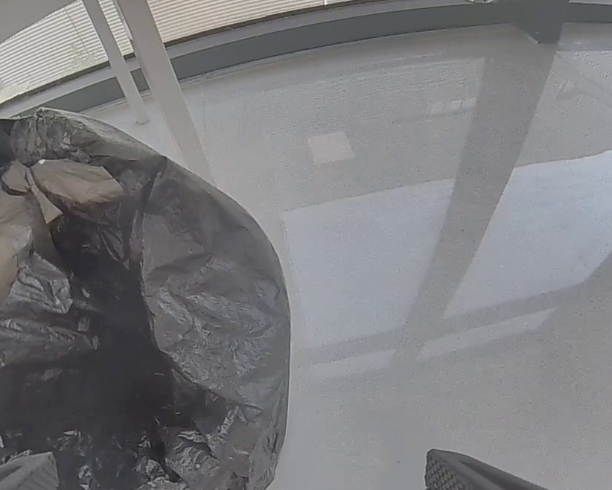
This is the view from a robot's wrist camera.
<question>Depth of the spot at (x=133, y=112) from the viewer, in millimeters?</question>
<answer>Approximately 709 mm.</answer>
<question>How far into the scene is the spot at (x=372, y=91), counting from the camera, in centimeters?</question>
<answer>Close to 70.4 cm.</answer>
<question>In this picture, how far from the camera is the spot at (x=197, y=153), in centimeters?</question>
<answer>Approximately 42.8 cm.</answer>
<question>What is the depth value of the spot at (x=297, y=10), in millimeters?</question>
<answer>807 mm.</answer>
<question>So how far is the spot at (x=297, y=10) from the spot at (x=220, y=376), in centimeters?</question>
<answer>86.8 cm</answer>
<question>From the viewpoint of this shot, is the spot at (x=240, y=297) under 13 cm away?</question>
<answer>no</answer>
